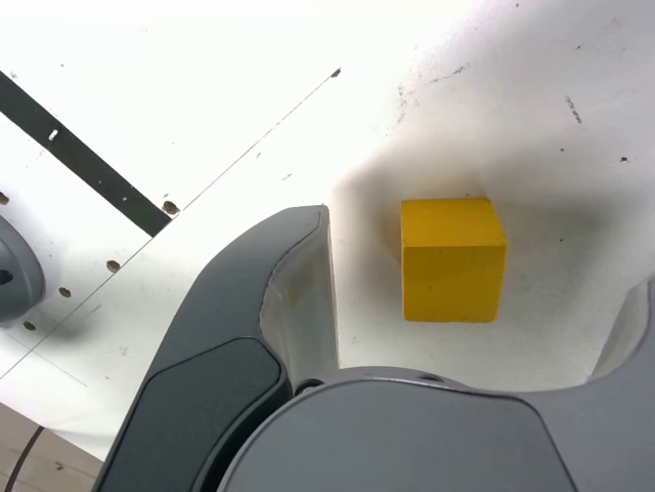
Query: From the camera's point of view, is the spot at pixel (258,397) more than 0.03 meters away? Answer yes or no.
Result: yes
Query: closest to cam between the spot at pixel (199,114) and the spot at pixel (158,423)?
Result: the spot at pixel (158,423)
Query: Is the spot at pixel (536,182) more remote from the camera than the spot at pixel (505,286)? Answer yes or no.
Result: no
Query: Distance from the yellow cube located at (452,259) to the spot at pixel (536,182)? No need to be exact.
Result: ~0.06 meters
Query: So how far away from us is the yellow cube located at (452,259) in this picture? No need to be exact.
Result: ~0.16 meters
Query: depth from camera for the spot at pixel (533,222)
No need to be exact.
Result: ~0.19 meters
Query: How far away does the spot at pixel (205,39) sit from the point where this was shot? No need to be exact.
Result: ~0.16 meters
